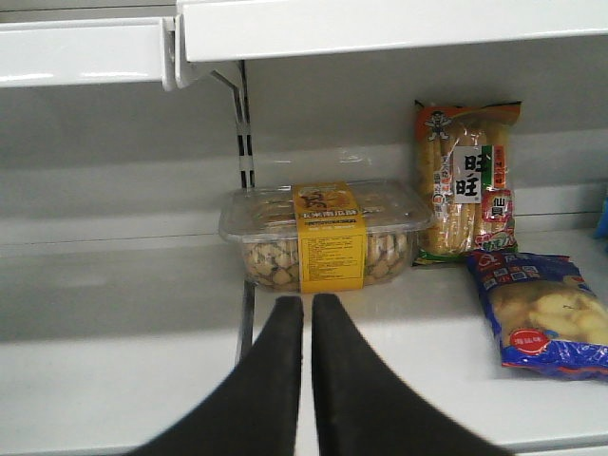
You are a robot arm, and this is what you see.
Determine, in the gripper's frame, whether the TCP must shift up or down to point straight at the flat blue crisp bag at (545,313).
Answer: It's down.
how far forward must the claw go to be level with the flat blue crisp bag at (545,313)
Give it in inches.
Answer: Estimated 10.4 in.
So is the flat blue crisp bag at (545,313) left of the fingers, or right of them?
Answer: My answer: right.
